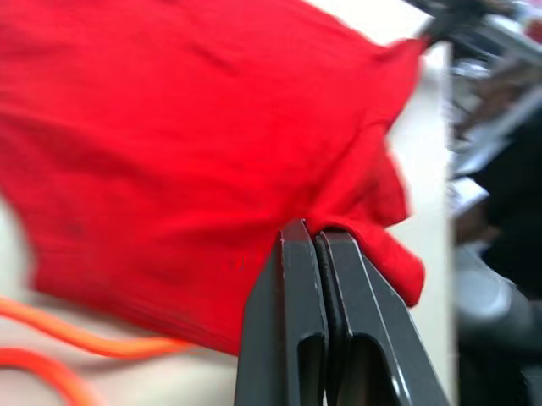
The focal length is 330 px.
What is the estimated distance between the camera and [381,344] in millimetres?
56

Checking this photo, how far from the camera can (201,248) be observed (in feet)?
0.482

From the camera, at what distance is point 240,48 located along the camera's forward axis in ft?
0.907

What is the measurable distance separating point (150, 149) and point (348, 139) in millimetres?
134

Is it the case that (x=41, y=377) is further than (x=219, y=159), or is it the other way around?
(x=219, y=159)

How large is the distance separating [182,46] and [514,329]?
43.2 centimetres

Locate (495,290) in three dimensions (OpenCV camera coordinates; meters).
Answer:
(0.276, 0.109, 0.405)

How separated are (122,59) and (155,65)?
21 millimetres

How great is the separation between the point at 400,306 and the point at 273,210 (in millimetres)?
116

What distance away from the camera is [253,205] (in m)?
0.173

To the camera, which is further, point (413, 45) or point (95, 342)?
point (413, 45)

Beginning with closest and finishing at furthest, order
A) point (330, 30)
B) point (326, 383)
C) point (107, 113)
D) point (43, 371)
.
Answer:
point (326, 383), point (43, 371), point (107, 113), point (330, 30)

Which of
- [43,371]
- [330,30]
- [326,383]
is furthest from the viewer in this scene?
[330,30]

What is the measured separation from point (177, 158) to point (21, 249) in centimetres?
8.0

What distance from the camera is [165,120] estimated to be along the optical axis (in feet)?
0.645

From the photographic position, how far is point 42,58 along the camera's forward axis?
0.633ft

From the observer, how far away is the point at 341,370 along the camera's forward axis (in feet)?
0.197

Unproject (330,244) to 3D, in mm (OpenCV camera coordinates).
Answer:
(13, 9, 73)

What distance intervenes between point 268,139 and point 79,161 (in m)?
0.109

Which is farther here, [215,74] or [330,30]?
[330,30]

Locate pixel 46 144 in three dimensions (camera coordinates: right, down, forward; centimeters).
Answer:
(-10.8, -2.8, 15.8)

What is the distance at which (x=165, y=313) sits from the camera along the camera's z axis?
12.6 centimetres

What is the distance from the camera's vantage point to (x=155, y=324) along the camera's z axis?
0.404ft
